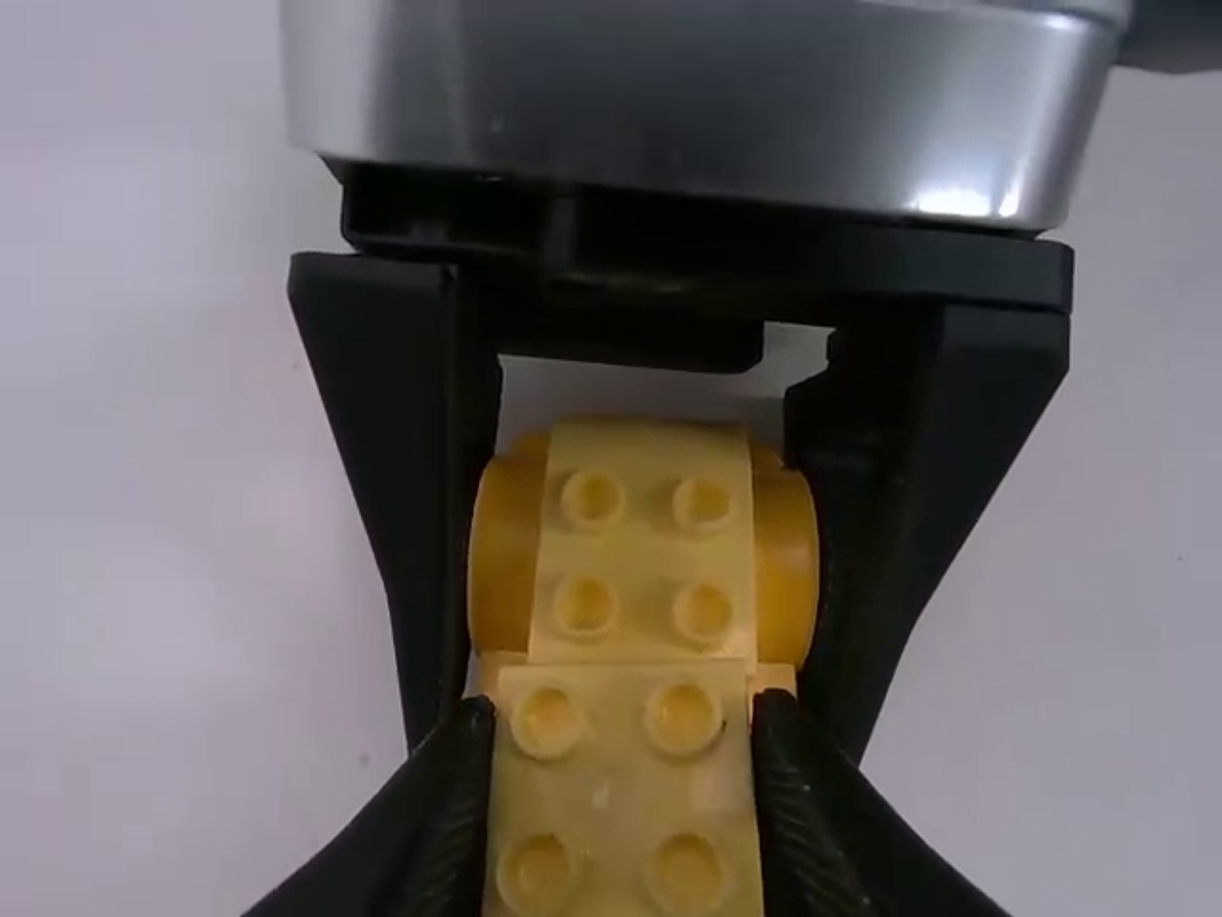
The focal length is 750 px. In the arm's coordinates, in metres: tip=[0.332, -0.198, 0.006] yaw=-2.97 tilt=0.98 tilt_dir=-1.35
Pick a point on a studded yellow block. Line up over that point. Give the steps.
Studded yellow block: pixel (629, 788)
Where the gripper would land: (631, 736)
Error right in the image ≈ 0.000 m
Error up in the image ≈ -0.007 m
Image right, in the arm's axes = (cos(yaw), sin(yaw)) = (cos(-2.97), sin(-2.97)) = (-0.985, -0.171)
Image up, in the arm's axes = (-sin(yaw), cos(yaw)) = (0.171, -0.985)
Move = error right × image right + error up × image up = 0.000 × (-0.985, -0.171) + (-0.007) × (0.171, -0.985) = (-0.001, 0.007) m
Goal = tip + move = (0.332, -0.198) + (-0.001, 0.007) = (0.331, -0.191) m
Length of the move = √((-0.001)² + 0.007²) = 0.007 m
Already lined up (within 0.02 m)? 0.007 < 0.02, so yes
